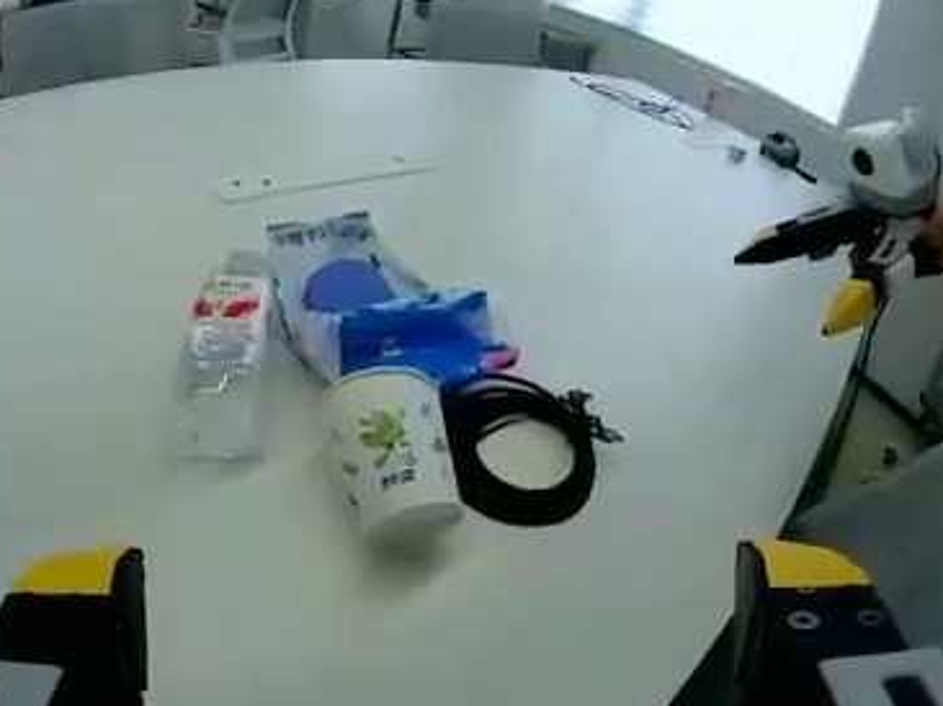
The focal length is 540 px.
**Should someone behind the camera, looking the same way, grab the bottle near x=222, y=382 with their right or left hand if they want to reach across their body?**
right

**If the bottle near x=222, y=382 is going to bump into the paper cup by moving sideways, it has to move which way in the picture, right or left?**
right

